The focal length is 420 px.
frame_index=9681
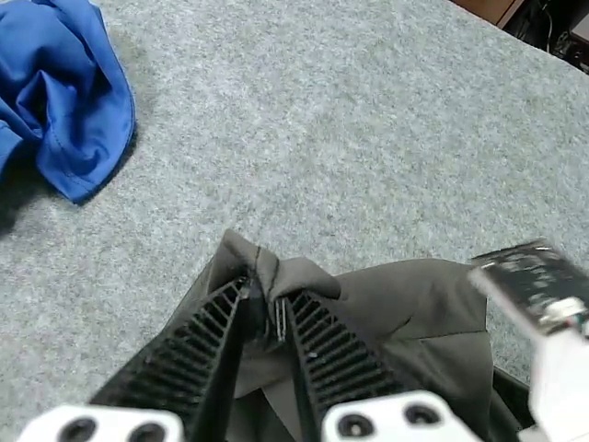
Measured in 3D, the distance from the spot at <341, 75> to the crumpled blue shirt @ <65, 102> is 215 mm.
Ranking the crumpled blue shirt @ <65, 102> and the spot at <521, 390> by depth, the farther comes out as the crumpled blue shirt @ <65, 102>.
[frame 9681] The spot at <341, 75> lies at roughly 357 mm from the camera.
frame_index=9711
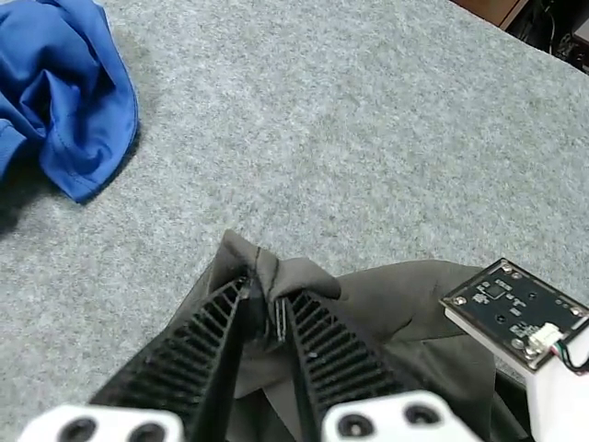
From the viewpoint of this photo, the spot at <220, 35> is 366 mm away.
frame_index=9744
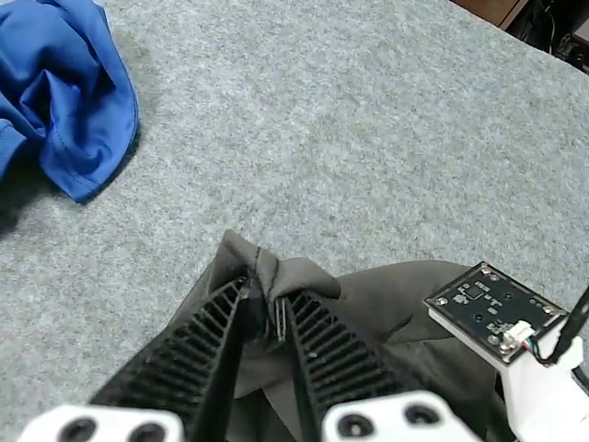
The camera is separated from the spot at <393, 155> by 333 mm.
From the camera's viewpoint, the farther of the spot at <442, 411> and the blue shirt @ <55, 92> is the blue shirt @ <55, 92>.
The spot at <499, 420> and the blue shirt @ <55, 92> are 344 mm apart.
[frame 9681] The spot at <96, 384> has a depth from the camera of 242 mm.
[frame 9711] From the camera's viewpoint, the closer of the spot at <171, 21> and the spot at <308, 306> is the spot at <308, 306>.
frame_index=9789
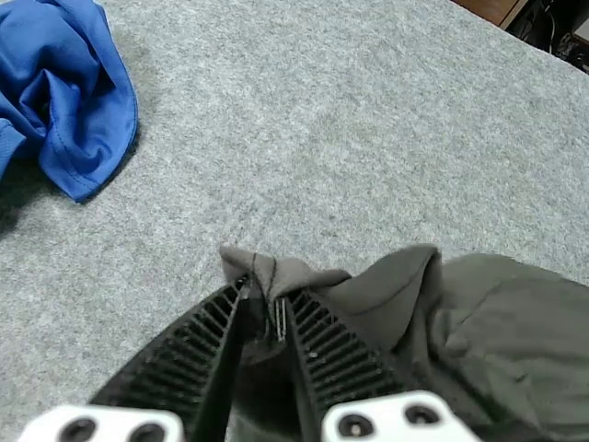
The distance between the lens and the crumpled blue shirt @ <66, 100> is 288 mm.
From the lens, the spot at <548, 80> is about 386 mm away.
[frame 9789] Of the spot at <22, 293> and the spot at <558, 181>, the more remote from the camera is the spot at <558, 181>.
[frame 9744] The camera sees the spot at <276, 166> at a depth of 317 mm.
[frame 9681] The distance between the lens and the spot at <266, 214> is 296 mm.
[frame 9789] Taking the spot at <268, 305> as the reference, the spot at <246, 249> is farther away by 158 mm.
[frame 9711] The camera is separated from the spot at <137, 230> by 285 mm.
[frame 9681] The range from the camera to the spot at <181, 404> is 80 mm.
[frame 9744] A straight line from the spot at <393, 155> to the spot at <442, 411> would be 278 mm long.
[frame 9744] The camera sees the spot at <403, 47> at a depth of 384 mm.
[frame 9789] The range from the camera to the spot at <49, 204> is 286 mm.
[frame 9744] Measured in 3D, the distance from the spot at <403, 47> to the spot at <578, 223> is 208 mm.
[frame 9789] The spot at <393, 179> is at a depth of 323 mm.
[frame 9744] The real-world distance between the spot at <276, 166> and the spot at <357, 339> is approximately 232 mm.
